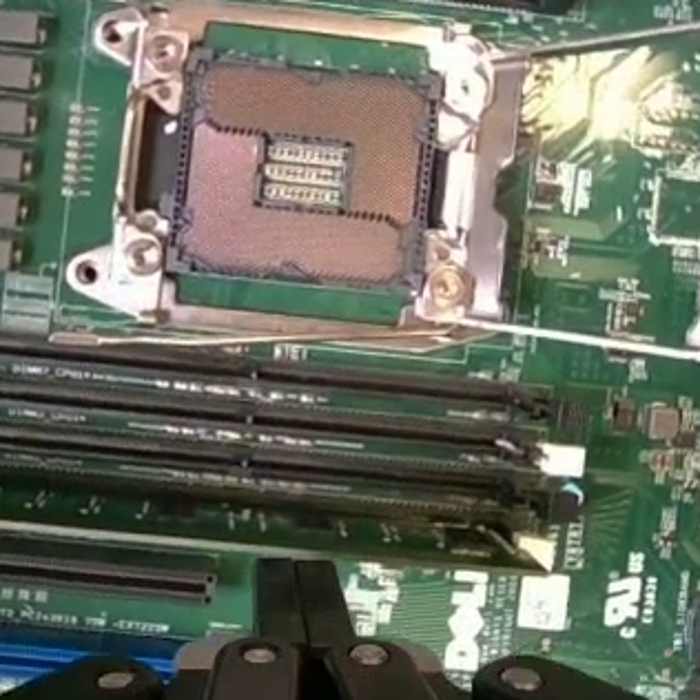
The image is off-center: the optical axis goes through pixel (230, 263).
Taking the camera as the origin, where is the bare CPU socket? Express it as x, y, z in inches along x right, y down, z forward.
0.5, -0.8, 8.2
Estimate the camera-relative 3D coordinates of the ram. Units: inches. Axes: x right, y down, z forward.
-0.2, 2.2, 7.5
